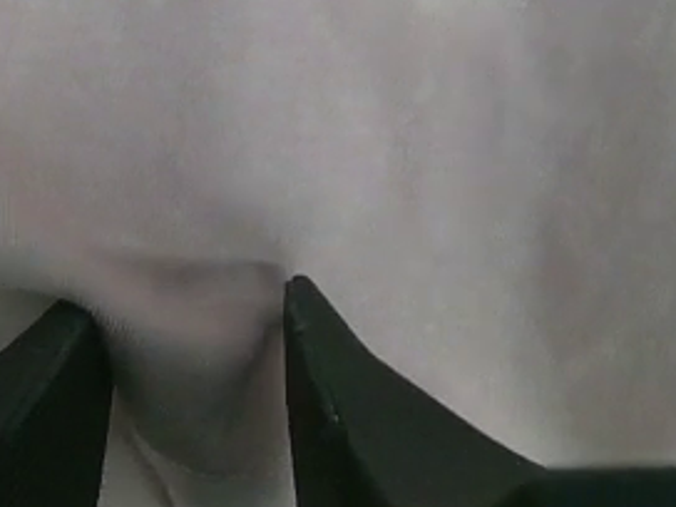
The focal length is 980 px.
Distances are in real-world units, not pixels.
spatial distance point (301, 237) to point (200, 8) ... 4 cm
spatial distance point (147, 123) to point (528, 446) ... 9 cm
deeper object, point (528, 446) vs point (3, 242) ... Point (528, 446)
